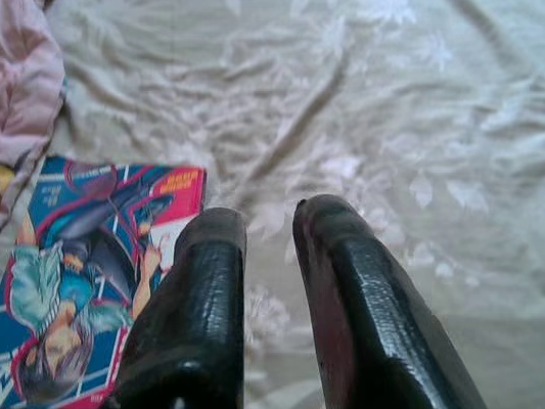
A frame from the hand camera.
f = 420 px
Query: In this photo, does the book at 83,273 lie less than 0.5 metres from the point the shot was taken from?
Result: Yep.
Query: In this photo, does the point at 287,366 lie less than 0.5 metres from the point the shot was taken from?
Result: Yep.
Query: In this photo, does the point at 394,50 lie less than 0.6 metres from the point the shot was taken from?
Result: Yep.
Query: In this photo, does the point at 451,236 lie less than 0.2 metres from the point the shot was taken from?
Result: Nope.
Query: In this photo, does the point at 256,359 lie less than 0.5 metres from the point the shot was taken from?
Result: Yep.
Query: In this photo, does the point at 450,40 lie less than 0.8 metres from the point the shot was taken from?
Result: Yep.
